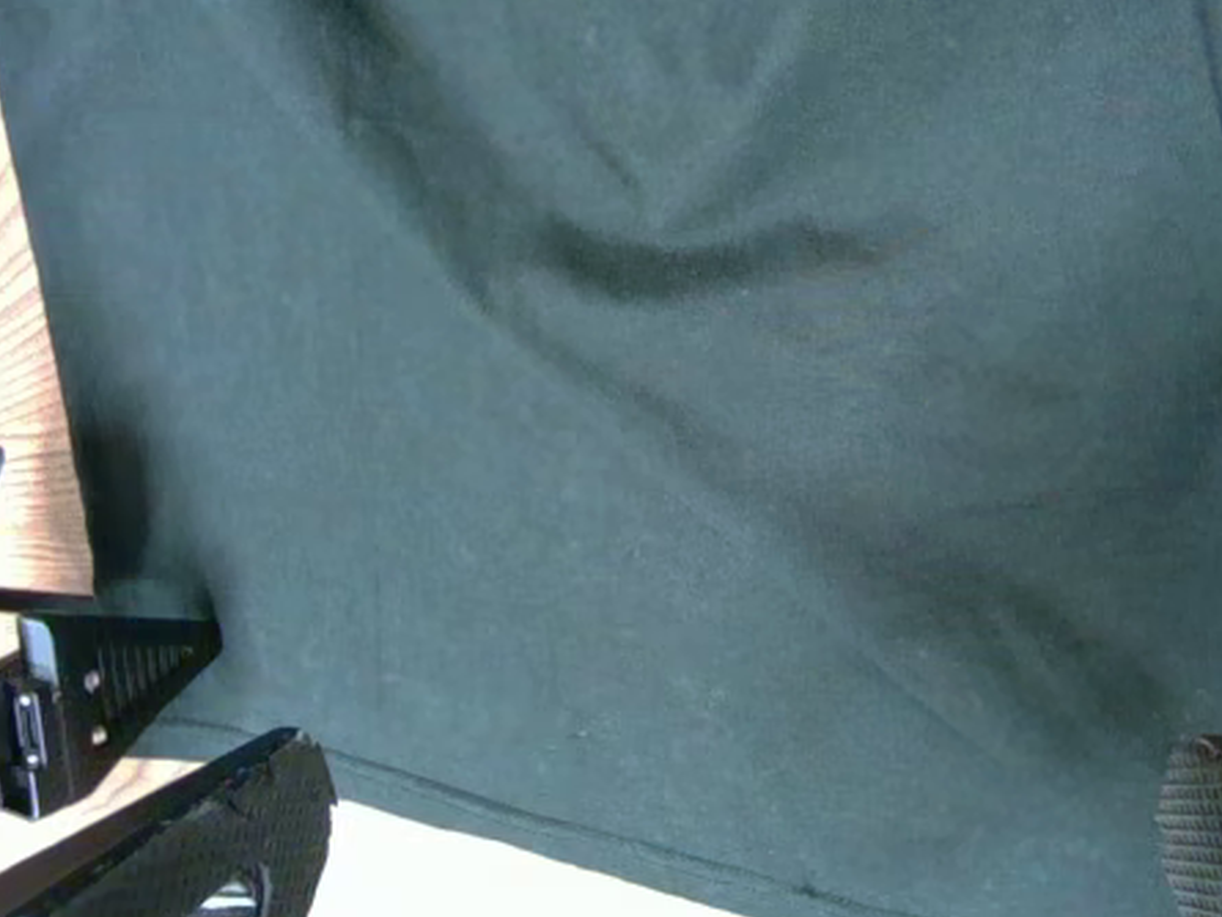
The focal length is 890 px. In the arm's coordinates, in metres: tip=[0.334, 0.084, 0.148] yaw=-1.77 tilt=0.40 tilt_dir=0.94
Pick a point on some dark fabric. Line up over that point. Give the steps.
Dark fabric: pixel (687, 330)
Where the gripper would land: (962, 444)
Gap right in the image ≈ -0.080 m
Gap up in the image ≈ 0.026 m
Image right, in the arm's axes = (cos(yaw), sin(yaw)) = (cos(-1.77), sin(-1.77)) = (-0.198, -0.980)
Image up, in the arm's axes = (-sin(yaw), cos(yaw)) = (0.980, -0.198)
Move = gap right × image right + gap up × image up = -0.080 × (-0.198, -0.980) + 0.026 × (0.980, -0.198) = (0.041, 0.073) m
Target = tip + move = (0.334, 0.084) + (0.041, 0.073) = (0.375, 0.157) m
Length of the move = √(0.041² + 0.073²) = 0.084 m
Lined up before the move (within 0.02 m)? 0.084 ≥ 0.02, so no
